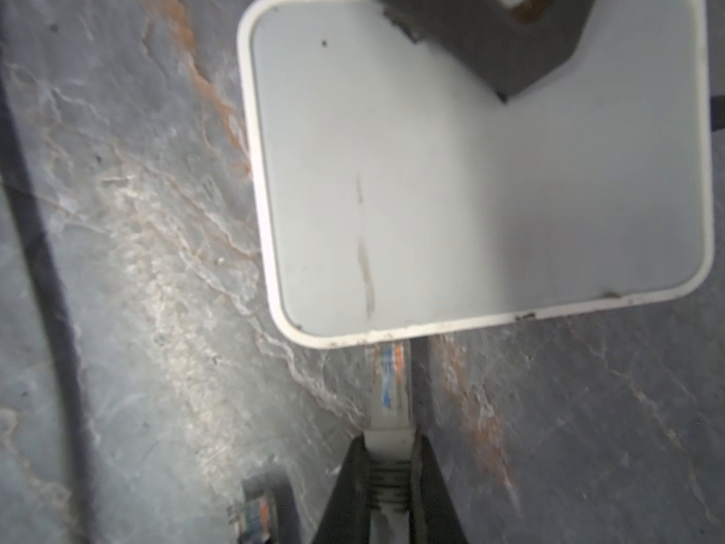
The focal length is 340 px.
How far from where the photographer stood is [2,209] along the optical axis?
9.2cm

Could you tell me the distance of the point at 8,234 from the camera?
0.303 ft

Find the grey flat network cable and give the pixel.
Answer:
[383,543]

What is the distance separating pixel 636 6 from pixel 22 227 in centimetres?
15.6

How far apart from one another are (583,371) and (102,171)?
0.144 m

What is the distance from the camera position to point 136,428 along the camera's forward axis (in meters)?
0.097

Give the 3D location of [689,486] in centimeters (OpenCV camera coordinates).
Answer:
(10.6, 6.5, 10.3)

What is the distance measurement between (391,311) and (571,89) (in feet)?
0.201

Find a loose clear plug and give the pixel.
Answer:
[258, 517]

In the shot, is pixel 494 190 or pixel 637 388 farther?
pixel 637 388

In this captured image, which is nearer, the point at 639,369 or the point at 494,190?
the point at 494,190

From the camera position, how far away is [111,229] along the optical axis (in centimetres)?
9.3

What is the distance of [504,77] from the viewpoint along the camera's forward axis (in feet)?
0.217

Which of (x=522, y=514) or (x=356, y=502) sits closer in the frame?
(x=356, y=502)

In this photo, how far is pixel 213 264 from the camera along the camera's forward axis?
9.4 centimetres

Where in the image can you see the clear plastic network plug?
(388, 381)

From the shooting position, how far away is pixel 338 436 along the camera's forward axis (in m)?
0.099

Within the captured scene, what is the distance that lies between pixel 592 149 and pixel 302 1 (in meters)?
0.070

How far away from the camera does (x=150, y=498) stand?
99 mm

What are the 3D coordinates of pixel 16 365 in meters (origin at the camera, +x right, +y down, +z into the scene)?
(-0.089, 0.023, 0.095)
